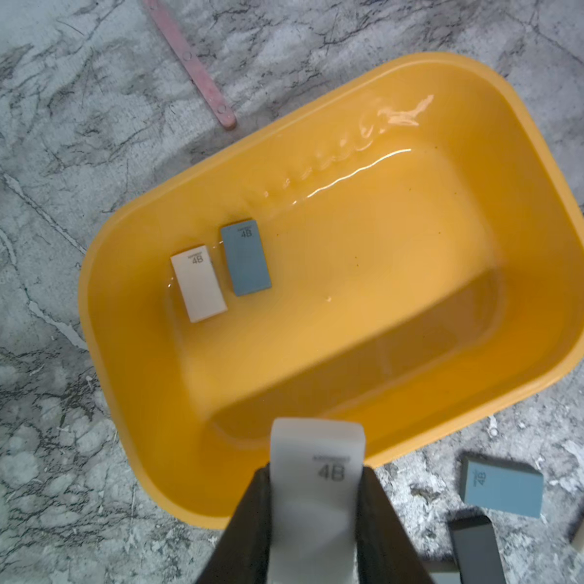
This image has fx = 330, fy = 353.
Measured across, the yellow storage box comes to sixteen centimetres.
Comparing the blue eraser at (246,257) with the white eraser at (317,454), the object at greater depth is the blue eraser.
By my estimate, the yellow storage box is fifteen centimetres from the camera.
End to end, the yellow storage box spans about twenty-four centimetres.
